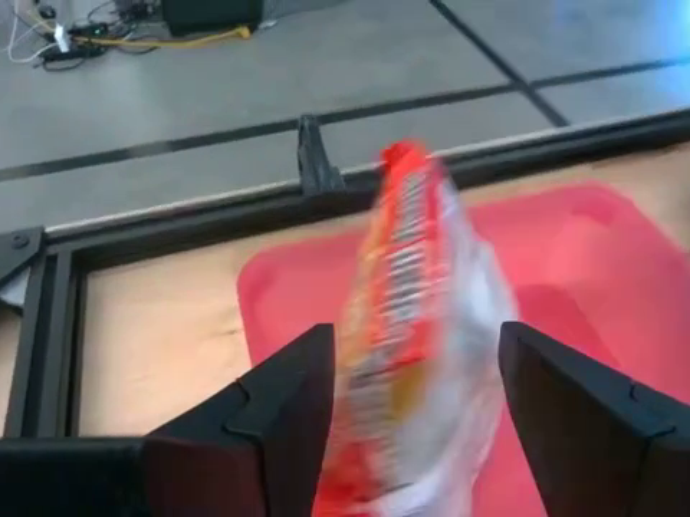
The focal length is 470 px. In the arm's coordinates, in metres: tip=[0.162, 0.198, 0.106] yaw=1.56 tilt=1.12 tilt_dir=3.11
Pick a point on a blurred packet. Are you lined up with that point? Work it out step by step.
Blurred packet: pixel (414, 287)
Where the gripper would land, going straight down: (420, 373)
Offset right in the picture ≈ -0.001 m
Offset up in the picture ≈ 0.025 m
Picture right, in the arm's axes = (cos(yaw), sin(yaw)) = (cos(1.56), sin(1.56)) = (0.011, 1.000)
Picture up, in the arm's axes = (-sin(yaw), cos(yaw)) = (-1.000, 0.011)
Move = offset right · picture right + offset up · picture up = -0.001 · (0.011, 1.000) + 0.025 · (-1.000, 0.011) = (-0.025, -0.001) m
Goal = tip + move = (0.162, 0.198) + (-0.025, -0.001) = (0.137, 0.197) m
Distance to move = √((-0.025)² + (-0.001)²) = 0.025 m
Lined up (within 0.02 m)? 0.025 ≥ 0.02, so no
